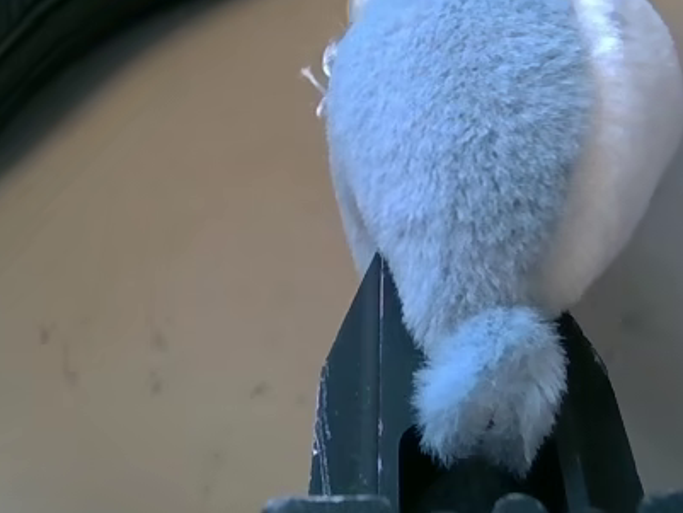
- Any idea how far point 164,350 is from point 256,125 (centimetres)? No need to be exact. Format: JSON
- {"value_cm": 7}
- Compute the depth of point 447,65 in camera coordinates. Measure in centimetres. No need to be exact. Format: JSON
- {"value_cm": 9}
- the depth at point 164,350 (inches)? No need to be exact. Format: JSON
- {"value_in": 8}
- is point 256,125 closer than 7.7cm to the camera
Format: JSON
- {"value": false}
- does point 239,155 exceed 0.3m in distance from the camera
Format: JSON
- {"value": false}
